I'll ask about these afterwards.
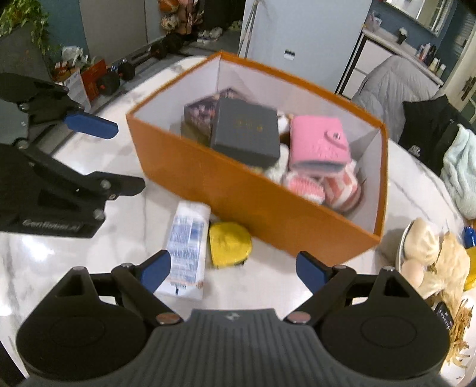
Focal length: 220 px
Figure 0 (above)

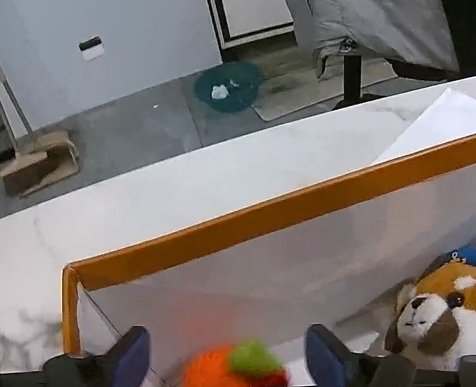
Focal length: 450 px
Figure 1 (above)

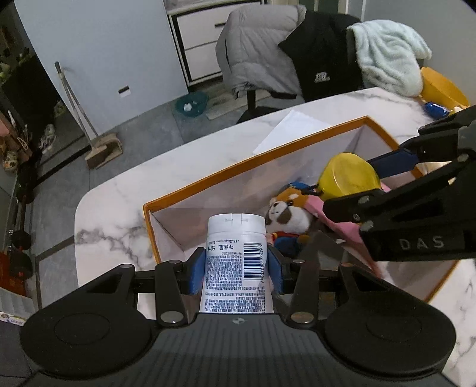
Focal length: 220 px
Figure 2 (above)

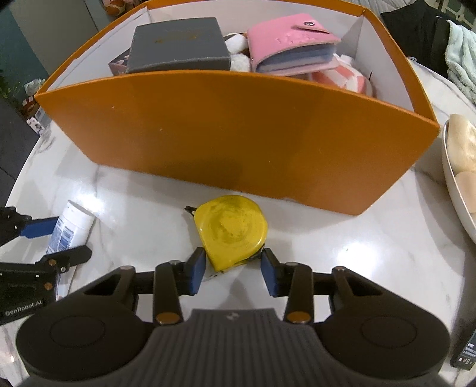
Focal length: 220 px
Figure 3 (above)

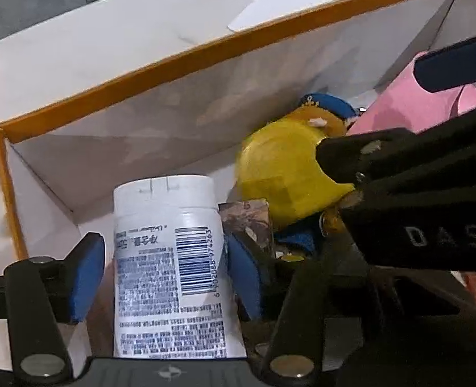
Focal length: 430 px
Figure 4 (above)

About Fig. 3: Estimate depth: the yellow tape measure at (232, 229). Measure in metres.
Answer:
About 0.137 m
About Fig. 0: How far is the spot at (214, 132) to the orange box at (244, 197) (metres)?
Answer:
About 0.077 m
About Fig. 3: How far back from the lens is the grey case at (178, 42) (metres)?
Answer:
About 0.133 m
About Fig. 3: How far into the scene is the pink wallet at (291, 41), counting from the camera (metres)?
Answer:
About 0.135 m
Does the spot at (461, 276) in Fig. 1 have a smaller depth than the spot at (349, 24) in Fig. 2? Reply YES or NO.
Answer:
YES
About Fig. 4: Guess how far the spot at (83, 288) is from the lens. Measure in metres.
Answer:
About 0.109 m
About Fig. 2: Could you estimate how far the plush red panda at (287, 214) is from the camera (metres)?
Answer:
About 0.226 m
